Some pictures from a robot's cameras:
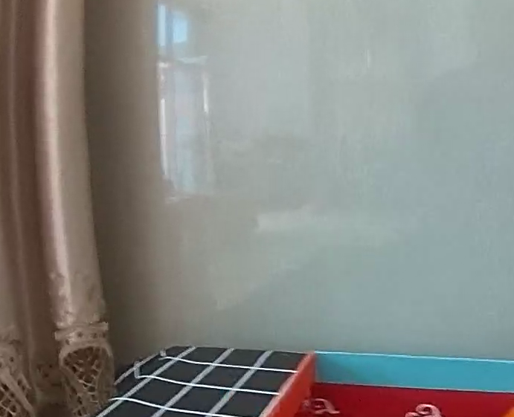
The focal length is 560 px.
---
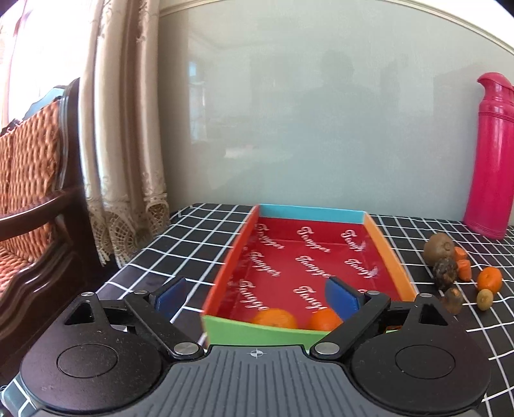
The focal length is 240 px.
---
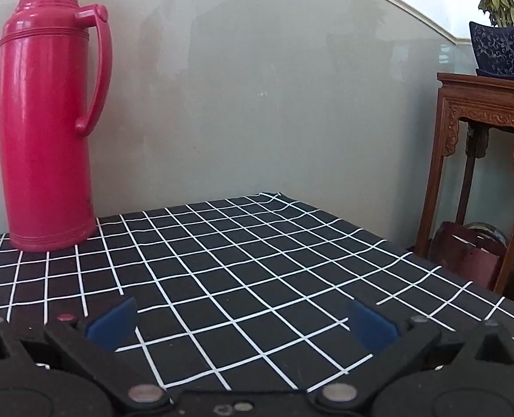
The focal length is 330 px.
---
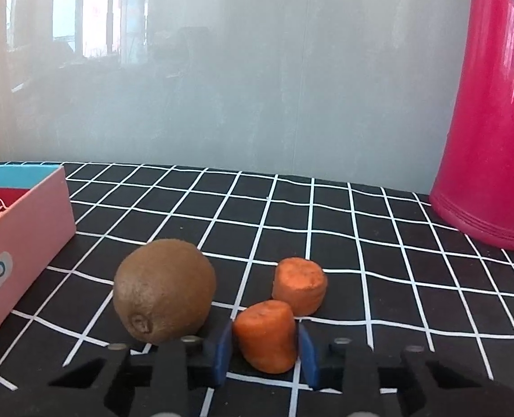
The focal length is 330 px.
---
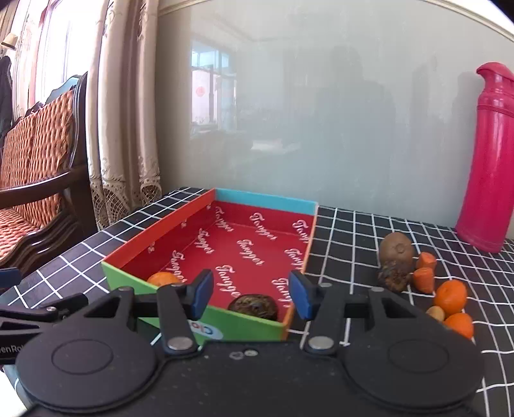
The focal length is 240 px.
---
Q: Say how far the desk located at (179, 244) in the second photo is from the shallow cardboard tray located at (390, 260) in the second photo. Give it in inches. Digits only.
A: 12.2
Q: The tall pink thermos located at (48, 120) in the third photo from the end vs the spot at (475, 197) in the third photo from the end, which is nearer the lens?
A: tall pink thermos located at (48, 120) in the third photo from the end
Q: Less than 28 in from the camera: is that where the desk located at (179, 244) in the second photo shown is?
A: Yes.
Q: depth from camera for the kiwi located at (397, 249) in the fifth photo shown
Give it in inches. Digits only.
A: 10.0
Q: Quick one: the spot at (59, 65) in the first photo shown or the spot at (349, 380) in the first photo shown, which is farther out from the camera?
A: spot at (59, 65) in the first photo shown
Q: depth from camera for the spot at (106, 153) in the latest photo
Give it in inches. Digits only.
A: 20.9
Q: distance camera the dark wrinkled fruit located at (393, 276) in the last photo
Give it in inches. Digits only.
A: 9.1
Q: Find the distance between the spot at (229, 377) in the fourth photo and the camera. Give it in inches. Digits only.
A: 6.0
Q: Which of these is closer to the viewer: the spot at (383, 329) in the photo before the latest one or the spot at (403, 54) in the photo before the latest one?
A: spot at (383, 329) in the photo before the latest one
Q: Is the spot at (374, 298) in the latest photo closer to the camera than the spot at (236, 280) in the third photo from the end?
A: Yes.
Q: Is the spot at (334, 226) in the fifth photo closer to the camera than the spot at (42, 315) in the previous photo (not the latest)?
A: No.
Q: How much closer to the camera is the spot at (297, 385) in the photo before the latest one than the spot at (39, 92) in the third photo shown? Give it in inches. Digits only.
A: 6.9
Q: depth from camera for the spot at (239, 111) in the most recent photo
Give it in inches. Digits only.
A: 21.5
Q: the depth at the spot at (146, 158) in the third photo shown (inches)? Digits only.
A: 21.4
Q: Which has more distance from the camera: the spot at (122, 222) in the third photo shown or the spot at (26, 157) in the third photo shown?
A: spot at (122, 222) in the third photo shown
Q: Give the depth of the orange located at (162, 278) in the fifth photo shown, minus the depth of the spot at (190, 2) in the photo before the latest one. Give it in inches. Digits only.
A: -5.2
